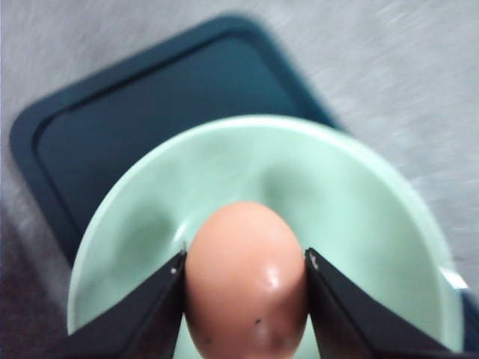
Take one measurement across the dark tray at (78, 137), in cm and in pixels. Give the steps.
Actual span ≈ 15.6 cm
Edges: (34, 193), (285, 62)
Span in pixels = √((285 - 34)² + (193 - 62)²) = 283 px
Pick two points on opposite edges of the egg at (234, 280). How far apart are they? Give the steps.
Actual span ≈ 3.9 cm
Edges: (185, 280), (306, 280)
Span in pixels = 306 - 185 = 121 px
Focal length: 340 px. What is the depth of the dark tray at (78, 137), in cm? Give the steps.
Depth = focal length · actual span / span in pixels = 340 · 15.6 / 283 = 18.7 cm
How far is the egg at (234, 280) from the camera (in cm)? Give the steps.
Depth = focal length · actual span / span in pixels = 340 · 3.9 / 121 = 11.0 cm
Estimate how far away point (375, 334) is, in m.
0.075
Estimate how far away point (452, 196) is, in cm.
20.1
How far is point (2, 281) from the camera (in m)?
0.163
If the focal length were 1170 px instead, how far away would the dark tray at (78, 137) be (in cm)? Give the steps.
Depth = focal length · actual span / span in pixels = 1170 · 15.6 / 283 = 64.5 cm
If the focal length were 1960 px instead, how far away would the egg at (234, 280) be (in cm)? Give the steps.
Depth = focal length · actual span / span in pixels = 1960 · 3.9 / 121 = 63.2 cm
